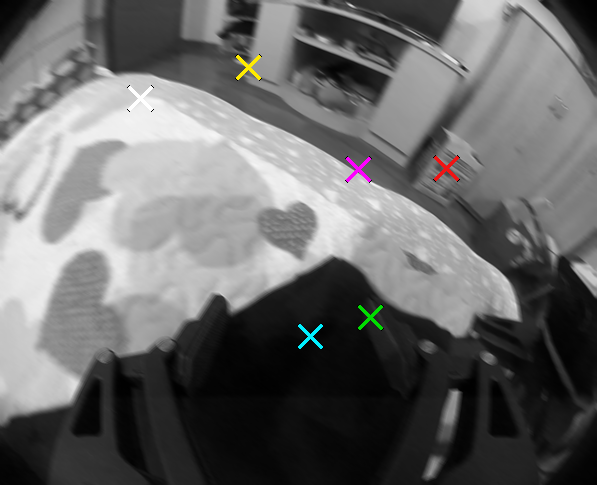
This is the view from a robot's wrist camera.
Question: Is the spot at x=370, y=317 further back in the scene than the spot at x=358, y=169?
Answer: No.

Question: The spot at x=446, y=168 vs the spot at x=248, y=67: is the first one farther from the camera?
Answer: No.

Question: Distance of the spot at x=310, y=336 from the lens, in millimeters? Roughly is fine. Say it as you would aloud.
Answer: One hundred seventeen millimetres.

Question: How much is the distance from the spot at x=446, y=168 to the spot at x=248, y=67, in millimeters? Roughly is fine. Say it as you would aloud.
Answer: One thousand seven hundred twenty millimetres.

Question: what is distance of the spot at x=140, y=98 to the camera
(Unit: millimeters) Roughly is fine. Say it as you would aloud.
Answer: Two hundred millimetres.

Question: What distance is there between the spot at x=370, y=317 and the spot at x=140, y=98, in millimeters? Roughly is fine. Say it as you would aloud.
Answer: Three hundred thirty-eight millimetres.

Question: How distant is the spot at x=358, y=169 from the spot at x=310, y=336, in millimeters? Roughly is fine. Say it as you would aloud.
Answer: One thousand twenty-two millimetres.

